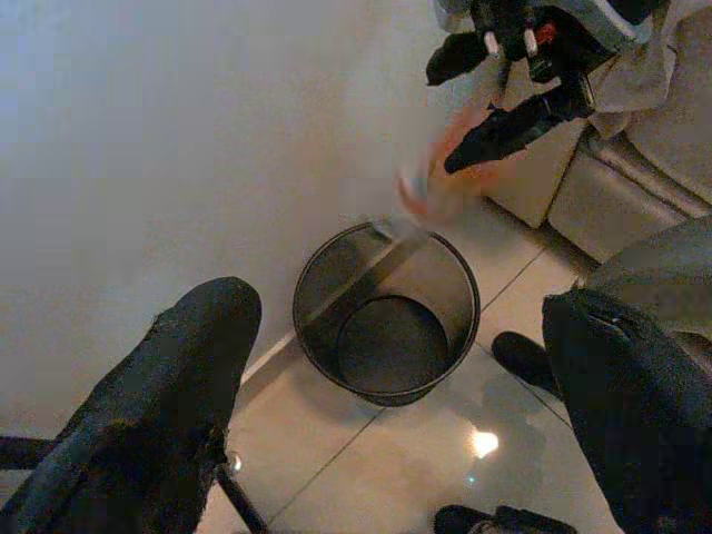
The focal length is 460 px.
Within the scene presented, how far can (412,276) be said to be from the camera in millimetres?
837

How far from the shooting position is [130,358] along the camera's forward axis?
69mm

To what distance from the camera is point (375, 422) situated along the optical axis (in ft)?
2.57

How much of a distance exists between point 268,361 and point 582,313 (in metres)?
0.74

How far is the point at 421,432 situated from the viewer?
774 mm

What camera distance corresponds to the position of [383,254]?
0.80 m

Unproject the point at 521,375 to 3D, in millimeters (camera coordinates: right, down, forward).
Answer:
(284, 191, 800)

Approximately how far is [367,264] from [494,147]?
0.52 metres

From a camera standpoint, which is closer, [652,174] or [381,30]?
[381,30]

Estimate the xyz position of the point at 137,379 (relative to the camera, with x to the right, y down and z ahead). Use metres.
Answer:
(-0.032, 0.016, 0.064)

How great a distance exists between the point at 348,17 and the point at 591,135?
16.49 inches

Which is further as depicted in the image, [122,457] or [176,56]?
[176,56]

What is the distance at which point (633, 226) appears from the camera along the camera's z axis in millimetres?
700

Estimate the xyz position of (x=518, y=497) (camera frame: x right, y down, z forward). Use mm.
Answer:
(255, 372, 728)

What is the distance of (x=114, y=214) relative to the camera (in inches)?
15.03

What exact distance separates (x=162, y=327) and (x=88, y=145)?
31.9 cm

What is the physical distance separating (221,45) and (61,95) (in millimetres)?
123

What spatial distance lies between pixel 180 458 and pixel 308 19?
1.353ft

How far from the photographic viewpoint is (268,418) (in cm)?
79.7

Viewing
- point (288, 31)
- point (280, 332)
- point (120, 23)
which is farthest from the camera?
point (280, 332)

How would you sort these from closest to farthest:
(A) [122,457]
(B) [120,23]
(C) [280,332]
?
(A) [122,457] < (B) [120,23] < (C) [280,332]

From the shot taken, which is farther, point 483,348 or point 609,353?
point 483,348

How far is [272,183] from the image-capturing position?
500mm
